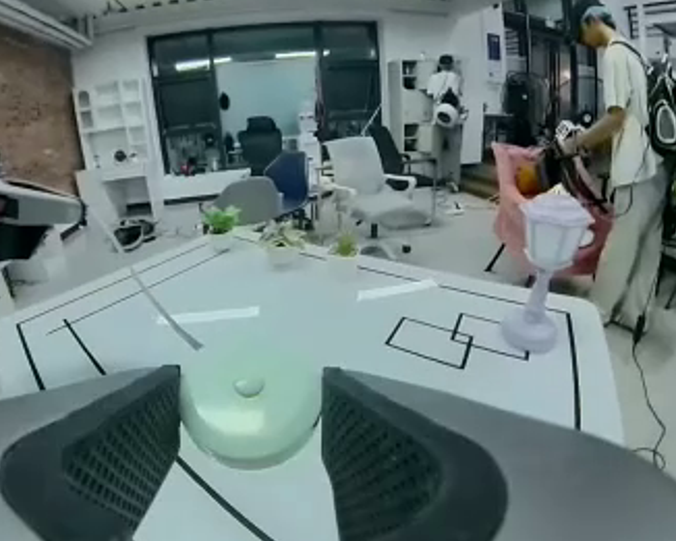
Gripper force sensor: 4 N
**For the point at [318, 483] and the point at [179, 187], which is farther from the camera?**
the point at [179, 187]

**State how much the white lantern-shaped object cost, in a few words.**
Can't tell from the photo.

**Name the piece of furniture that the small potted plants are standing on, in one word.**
Table

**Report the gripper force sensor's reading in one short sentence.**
The gripper force sensor reads 4 N.

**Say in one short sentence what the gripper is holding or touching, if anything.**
The gripper has a round, pale green object with a small knob on top between its jaws.

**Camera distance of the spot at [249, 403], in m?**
0.11 meters

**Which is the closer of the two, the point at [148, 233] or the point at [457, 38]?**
the point at [148, 233]

